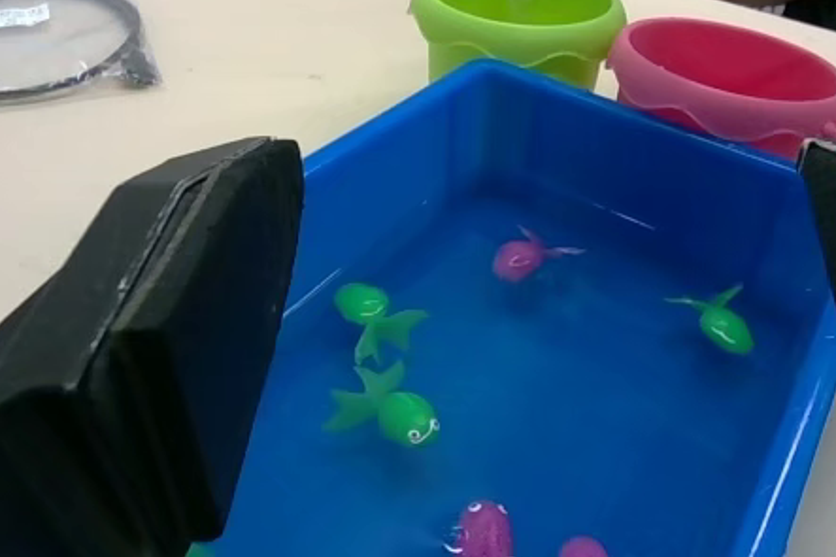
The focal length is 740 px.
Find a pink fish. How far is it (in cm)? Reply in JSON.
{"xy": [516, 259], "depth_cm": 32.9}
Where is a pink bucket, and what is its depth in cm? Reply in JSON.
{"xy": [748, 108], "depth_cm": 30.4}
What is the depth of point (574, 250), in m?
0.340
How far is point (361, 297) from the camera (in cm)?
29.0
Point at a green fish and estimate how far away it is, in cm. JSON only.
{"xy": [408, 420], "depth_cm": 24.3}
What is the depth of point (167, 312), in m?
0.058
